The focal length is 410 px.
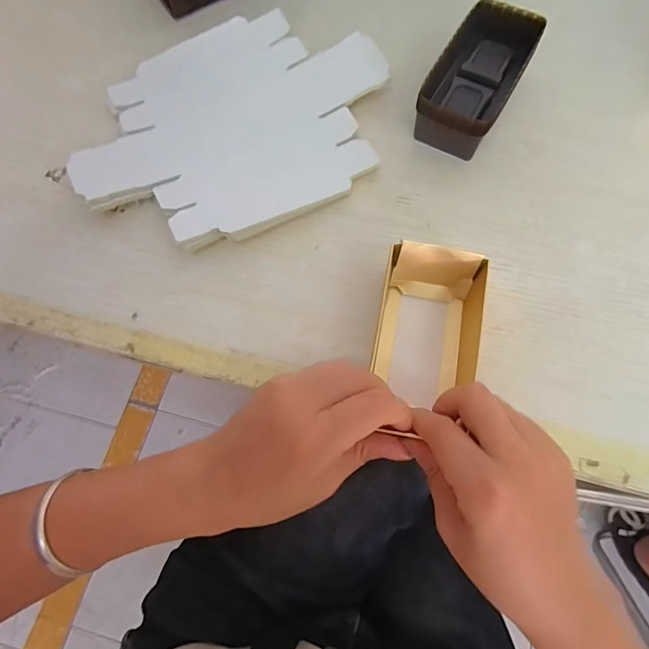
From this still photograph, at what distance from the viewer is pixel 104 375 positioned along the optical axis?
1007 millimetres

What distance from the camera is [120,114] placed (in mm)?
321

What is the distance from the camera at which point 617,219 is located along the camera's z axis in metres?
0.286

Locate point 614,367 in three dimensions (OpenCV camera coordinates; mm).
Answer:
(184, 27, 256)

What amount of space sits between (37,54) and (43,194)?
0.154m

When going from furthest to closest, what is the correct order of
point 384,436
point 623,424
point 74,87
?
point 74,87, point 623,424, point 384,436

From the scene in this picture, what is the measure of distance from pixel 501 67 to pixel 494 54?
0.012 metres

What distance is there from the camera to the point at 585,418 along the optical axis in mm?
244

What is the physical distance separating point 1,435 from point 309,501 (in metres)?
1.115

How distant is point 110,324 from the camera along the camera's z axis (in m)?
0.274

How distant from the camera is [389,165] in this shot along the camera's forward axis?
308 millimetres

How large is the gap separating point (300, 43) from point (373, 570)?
0.458 m

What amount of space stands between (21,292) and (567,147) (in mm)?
415

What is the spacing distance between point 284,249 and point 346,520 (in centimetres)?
23.3

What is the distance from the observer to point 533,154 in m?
0.308

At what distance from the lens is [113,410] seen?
0.990 meters

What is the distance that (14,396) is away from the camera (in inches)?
39.74

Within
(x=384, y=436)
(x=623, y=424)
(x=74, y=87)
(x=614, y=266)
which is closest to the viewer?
(x=384, y=436)

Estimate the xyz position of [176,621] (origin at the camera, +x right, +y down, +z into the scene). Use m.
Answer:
(-0.133, 0.266, 0.365)

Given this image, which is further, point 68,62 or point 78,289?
point 68,62

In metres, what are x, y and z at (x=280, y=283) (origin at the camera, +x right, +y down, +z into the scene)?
(-0.030, -0.028, 0.279)

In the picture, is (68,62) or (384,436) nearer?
(384,436)
